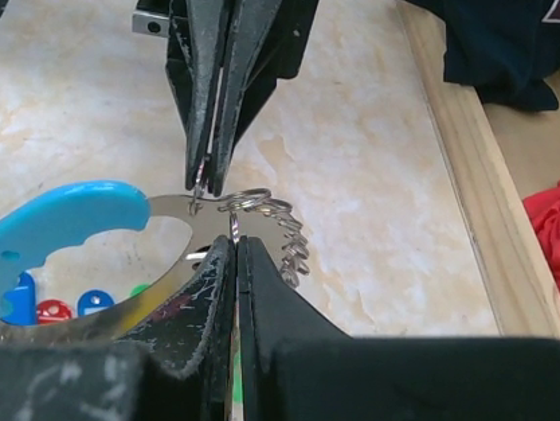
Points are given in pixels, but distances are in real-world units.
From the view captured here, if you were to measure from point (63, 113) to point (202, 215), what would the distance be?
0.25m

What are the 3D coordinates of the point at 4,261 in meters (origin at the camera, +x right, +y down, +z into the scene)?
(-0.106, 0.020, 0.197)

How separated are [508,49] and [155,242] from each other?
15.00 inches

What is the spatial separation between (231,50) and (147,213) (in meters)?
0.07

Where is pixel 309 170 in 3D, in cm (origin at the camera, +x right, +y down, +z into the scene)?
(2.5, -3.5, 45.2)

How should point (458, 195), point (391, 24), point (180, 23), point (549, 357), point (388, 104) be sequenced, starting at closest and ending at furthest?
point (549, 357) < point (180, 23) < point (458, 195) < point (388, 104) < point (391, 24)

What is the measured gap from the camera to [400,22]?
0.66 meters

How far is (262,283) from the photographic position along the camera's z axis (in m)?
0.11

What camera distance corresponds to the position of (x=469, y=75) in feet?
1.68

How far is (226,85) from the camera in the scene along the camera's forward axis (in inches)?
7.13

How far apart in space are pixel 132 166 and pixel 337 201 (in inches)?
6.68

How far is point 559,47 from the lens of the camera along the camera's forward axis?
0.58m

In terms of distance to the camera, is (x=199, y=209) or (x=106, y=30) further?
(x=106, y=30)

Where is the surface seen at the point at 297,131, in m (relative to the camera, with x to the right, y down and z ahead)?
(0.015, -0.072, 0.474)

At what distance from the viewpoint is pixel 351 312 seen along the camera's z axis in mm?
386

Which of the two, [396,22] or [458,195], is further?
[396,22]

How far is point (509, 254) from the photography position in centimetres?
43.1

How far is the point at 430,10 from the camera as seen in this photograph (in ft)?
1.97

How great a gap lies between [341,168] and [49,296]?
10.38 inches

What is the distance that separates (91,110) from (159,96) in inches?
2.37

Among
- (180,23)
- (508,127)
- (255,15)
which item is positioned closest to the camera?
(255,15)

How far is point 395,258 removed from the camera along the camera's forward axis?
0.43m

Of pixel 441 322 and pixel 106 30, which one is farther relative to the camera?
pixel 106 30
